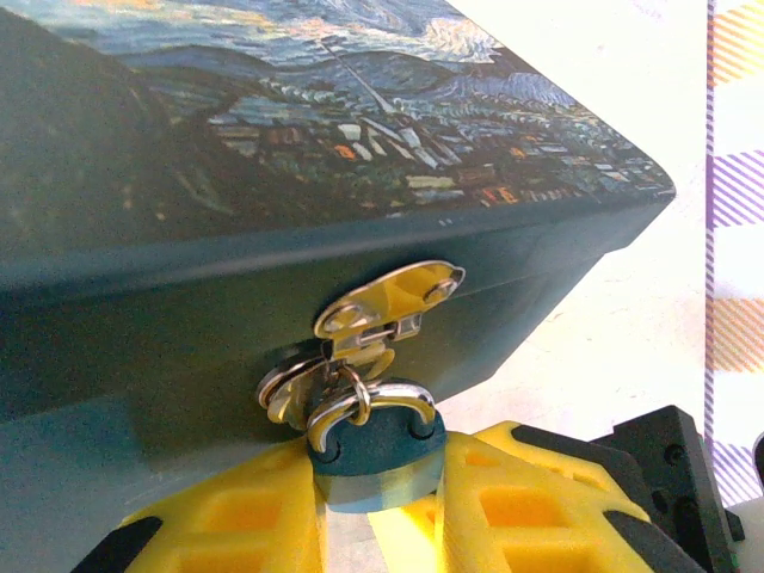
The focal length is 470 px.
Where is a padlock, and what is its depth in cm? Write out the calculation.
Location: (375, 432)
Endpoints: (309, 454), (444, 431)
Span in pixels = √((444 - 309)² + (454 - 431)²) = 137 px
Real span ≈ 2.4 cm
Depth = focal length · real span / span in pixels = 470 · 2.4 / 137 = 8.2 cm
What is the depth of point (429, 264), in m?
0.061
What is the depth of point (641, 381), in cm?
41.3
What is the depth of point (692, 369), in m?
0.492
